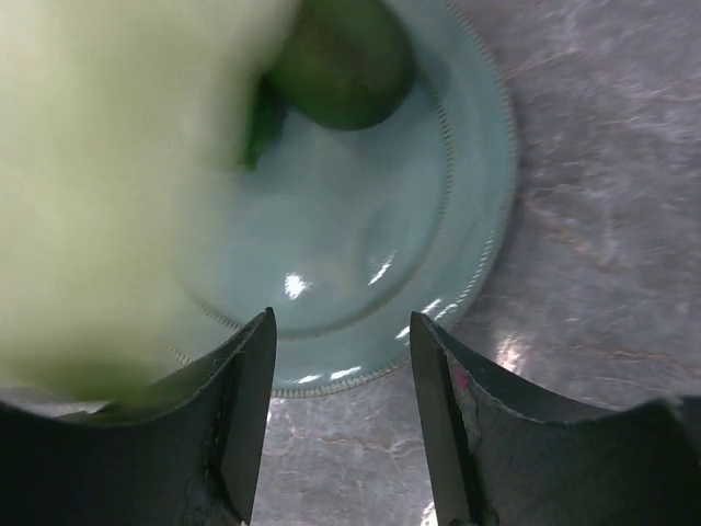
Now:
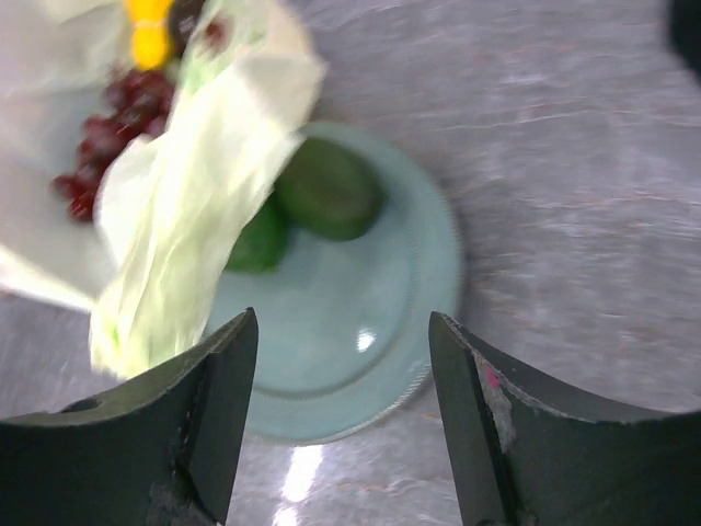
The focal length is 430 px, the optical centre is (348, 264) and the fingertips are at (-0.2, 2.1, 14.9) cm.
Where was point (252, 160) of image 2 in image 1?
out of view
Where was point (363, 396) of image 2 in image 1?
[365, 340]
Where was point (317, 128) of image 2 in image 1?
out of view
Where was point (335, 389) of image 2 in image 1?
[329, 330]
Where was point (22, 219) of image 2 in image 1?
out of view
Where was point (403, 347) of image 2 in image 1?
[423, 282]
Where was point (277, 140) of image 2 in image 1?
out of view
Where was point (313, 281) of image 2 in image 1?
[306, 186]
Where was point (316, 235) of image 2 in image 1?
[315, 119]
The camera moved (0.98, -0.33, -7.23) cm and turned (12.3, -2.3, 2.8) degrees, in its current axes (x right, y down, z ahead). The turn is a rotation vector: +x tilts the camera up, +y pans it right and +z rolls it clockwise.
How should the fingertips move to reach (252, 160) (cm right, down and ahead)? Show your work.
In image 1: out of view, so can't triangulate
Depth by eye ~ 18.8 cm
Right of the camera = (x - centre x) * depth / focal length = (252 - 348) * 18.8 / 430 = -4.2 cm
Down from the camera = (y - centre y) * depth / focal length = (160 - 264) * 18.8 / 430 = -4.5 cm
Offset = (right, down, depth) - fingertips = (-4.2, -4.5, 18.8) - (-0.2, 2.1, 14.9) = (-4.0, -6.6, 3.9) cm
If I closed now, would that point be between the fingertips? no
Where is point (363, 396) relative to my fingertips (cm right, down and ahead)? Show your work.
In image 1: (365, 340)
Lens distortion: small
Without the rotation = (365, 340) rotated by (-12.3, 2.3, -2.8) degrees = (390, 439)
Disparity in y = 439 - 396 = 43 px
Pixels from centre = 439 - 264 = 175 px
Depth = (focal length * move down - pixels from centre * move ahead) / disparity = (430 * (-0.33) - 175 * (-7.23)) / 43 = (-141.9 - (-1265.25)) / 43 = 1123.35 / 43 = 26.1 cm
Right of the camera = (x - centre x) * depth / focal length = (363 - 348) * 26.1 / 430 = 0.9 cm
Down from the camera = (y - centre y) * depth / focal length = (396 - 264) * 26.1 / 430 = 8.0 cm
Offset = (right, down, depth) - fingertips = (0.9, 8.0, 26.1) - (-0.2, 2.1, 14.9) = (1.1, 5.9, 11.2) cm
If I closed now, would that point be between the fingertips? no
